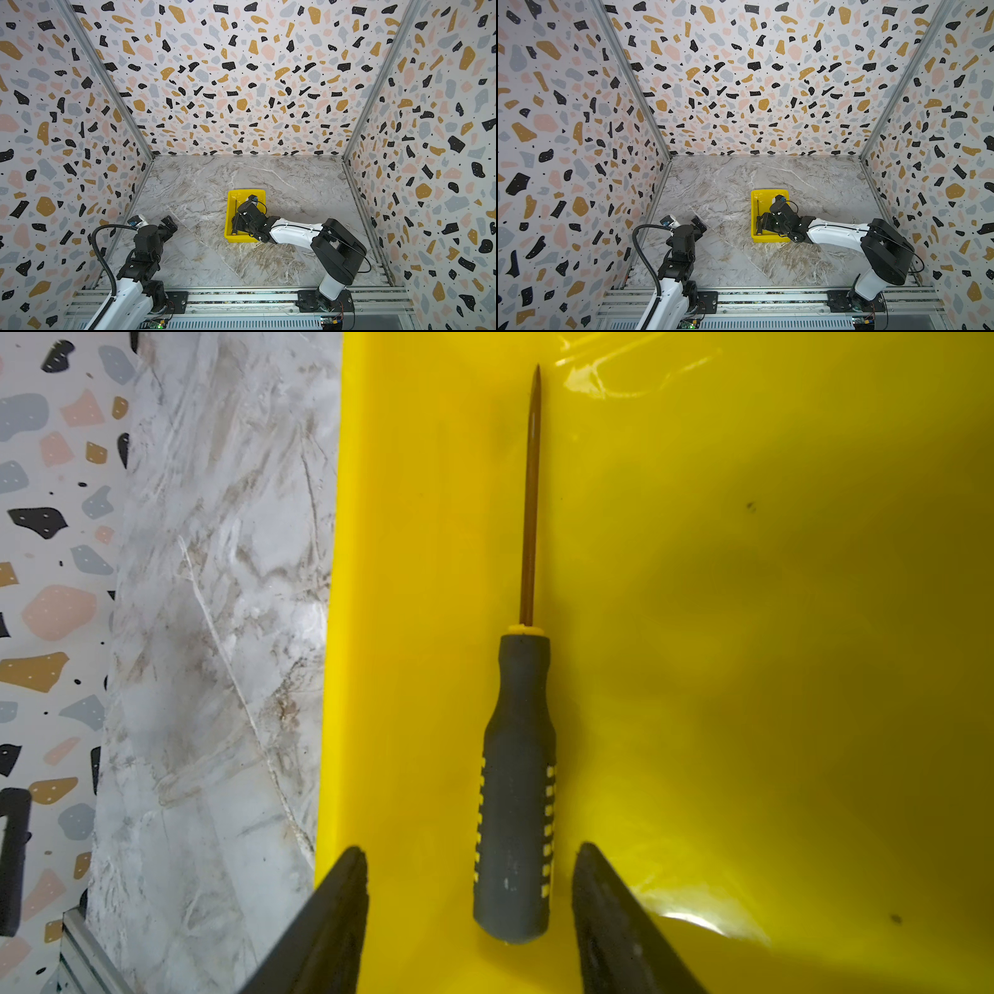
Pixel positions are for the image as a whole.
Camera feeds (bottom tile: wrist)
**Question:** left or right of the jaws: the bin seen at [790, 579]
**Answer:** Right

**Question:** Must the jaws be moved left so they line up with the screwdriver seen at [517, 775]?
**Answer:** Nope

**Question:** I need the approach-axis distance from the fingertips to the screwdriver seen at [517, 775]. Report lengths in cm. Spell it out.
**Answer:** Three centimetres

